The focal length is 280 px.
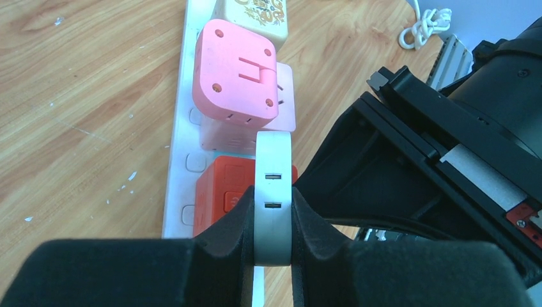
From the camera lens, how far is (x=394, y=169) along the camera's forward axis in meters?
0.132

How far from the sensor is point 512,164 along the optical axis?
9.1 cm

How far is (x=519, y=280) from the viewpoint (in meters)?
0.032

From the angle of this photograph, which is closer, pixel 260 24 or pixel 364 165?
pixel 364 165

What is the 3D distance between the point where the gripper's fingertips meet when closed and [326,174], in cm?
3.1

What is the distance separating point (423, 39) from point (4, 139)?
1.849 ft

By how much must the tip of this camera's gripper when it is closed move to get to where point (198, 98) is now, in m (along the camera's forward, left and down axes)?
(0.014, 0.045, -0.052)

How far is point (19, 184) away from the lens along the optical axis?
0.632ft

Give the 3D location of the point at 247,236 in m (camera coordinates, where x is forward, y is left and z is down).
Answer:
(0.081, 0.008, 0.024)

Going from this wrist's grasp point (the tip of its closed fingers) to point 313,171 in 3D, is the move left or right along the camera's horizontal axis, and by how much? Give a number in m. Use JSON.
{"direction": "right", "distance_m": 0.023}

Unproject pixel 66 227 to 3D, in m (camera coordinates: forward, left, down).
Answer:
(0.197, 0.151, 0.051)

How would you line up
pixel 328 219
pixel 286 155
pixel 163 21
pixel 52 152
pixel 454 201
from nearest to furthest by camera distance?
pixel 454 201
pixel 286 155
pixel 328 219
pixel 52 152
pixel 163 21

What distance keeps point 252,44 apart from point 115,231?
17.2cm

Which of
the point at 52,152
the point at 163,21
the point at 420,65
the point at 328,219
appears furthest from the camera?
the point at 420,65

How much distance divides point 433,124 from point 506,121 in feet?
0.080

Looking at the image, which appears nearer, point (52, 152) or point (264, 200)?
point (264, 200)

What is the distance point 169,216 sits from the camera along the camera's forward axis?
20.1cm

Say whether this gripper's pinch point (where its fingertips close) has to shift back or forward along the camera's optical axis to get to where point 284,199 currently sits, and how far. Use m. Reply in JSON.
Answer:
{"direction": "back", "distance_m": 0.030}

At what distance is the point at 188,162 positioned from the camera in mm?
216

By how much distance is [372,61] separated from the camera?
42.8cm

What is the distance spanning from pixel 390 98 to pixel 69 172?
229mm

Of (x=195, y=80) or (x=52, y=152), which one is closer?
(x=195, y=80)

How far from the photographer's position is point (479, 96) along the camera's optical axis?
0.111 m

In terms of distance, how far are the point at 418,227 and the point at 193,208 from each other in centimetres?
15.4

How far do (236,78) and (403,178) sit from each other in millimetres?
110

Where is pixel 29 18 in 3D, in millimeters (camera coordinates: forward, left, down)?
(230, 207, -116)

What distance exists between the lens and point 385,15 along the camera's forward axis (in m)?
0.491
